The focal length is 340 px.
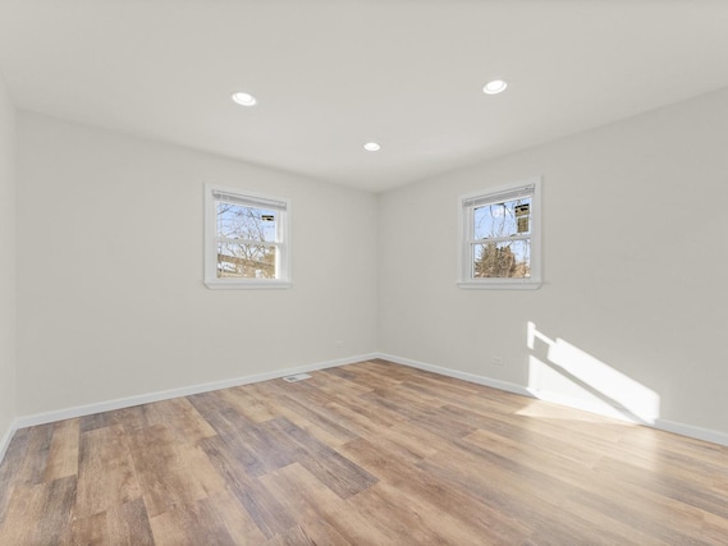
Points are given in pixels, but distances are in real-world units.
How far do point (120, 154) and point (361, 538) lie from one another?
364cm

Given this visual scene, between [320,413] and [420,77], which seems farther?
[320,413]

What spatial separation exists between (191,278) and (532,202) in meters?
3.61

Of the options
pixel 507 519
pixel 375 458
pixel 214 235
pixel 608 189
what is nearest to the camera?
pixel 507 519

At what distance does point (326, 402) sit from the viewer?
10.6ft

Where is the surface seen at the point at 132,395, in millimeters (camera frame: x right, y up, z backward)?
(-2138, -1141, -3218)

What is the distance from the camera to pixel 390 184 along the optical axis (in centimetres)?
480

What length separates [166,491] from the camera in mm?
1881

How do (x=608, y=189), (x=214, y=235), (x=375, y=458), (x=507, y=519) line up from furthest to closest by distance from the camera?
(x=214, y=235) > (x=608, y=189) > (x=375, y=458) > (x=507, y=519)

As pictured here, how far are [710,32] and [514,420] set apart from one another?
2834mm

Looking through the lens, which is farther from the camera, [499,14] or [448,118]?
[448,118]

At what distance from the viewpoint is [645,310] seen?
8.56 feet

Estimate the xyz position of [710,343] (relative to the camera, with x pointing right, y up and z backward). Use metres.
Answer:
(2.51, -0.51, -2.31)

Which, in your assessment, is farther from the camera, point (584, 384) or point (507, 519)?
point (584, 384)

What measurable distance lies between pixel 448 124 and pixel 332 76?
117 cm

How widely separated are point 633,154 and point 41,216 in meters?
4.93

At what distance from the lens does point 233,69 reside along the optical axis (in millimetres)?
2269

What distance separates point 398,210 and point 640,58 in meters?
3.14

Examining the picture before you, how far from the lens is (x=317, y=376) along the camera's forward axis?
13.5 feet

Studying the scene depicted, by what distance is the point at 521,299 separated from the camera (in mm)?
3433

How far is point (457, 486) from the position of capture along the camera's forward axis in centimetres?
185

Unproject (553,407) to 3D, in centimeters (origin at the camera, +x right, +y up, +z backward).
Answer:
(175, -124, -301)

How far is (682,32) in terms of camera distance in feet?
5.94
